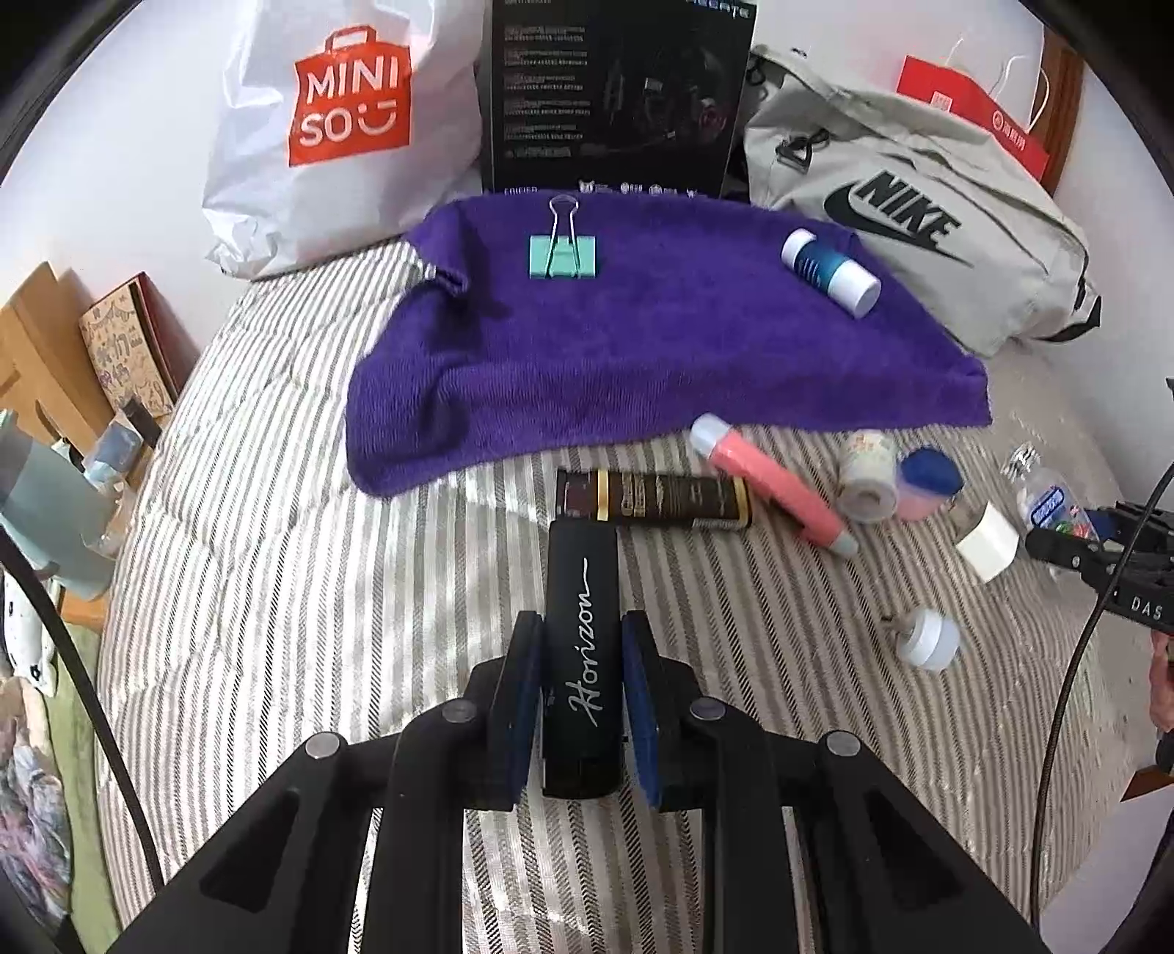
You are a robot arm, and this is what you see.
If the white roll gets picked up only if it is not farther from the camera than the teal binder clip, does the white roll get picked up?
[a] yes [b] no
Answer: [a] yes
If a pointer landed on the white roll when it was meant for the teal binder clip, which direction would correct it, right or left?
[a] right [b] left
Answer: [b] left
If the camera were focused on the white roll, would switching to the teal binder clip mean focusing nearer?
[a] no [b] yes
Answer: [a] no
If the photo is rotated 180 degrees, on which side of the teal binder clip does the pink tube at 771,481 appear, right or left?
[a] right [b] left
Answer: [b] left
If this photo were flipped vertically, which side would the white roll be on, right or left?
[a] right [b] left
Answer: [a] right
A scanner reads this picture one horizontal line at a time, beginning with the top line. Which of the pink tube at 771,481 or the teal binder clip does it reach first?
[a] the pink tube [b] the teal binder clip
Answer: [b] the teal binder clip
